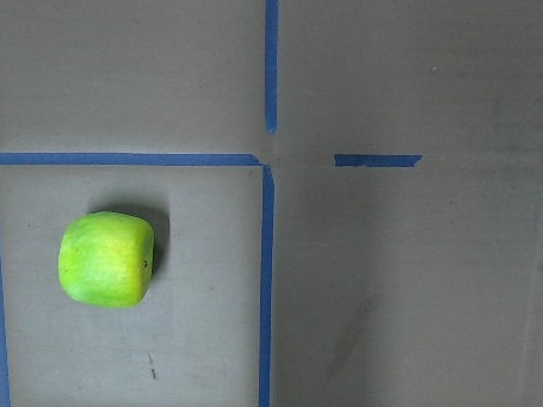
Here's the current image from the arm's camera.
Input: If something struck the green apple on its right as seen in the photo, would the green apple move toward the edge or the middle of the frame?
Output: The edge
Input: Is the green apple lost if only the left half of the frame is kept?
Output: No
